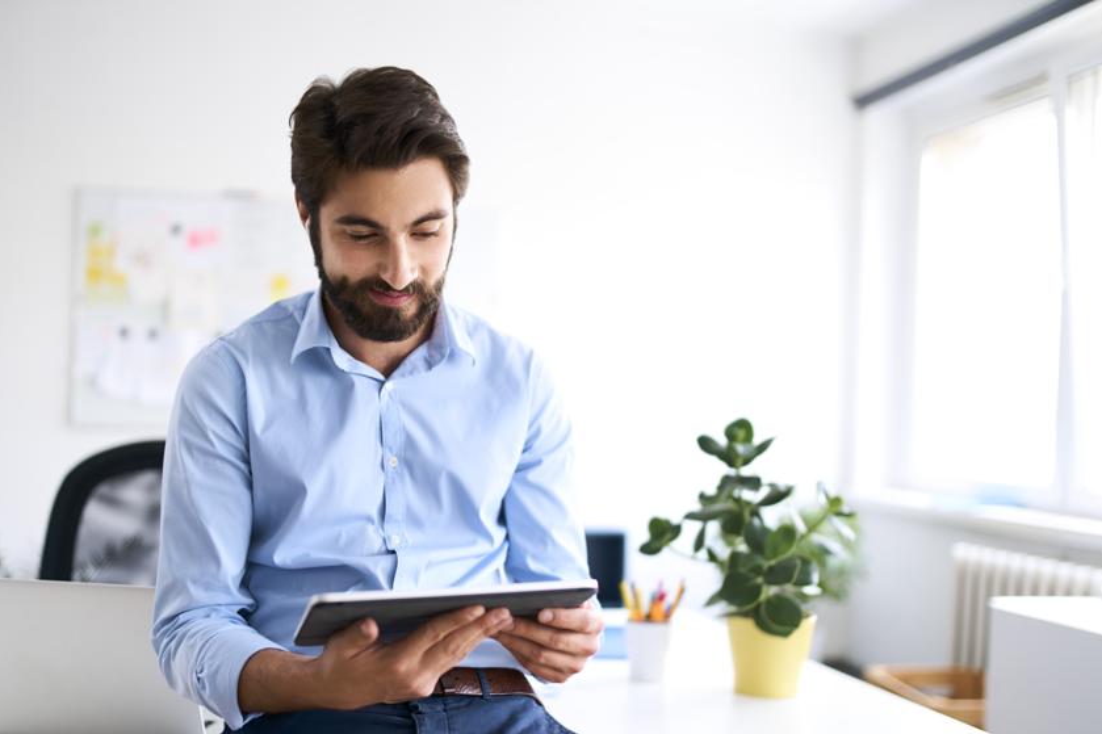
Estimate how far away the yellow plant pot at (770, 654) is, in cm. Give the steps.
Endpoints: (727, 630), (815, 630)
Real size ≈ 13.0 cm
Size in the image = 815 - 727 = 88 px
Focal length ≈ 1030 px
Depth = focal length × real size / size in the image = 1030 × 13.0 / 88 = 152.2 cm
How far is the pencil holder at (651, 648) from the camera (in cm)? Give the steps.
Endpoints: (647, 622), (647, 683)
Real size ≈ 9.4 cm
Size in the image = 683 - 622 = 61 px
Depth = focal length × real size / size in the image = 1030 × 9.4 / 61 = 158.7 cm
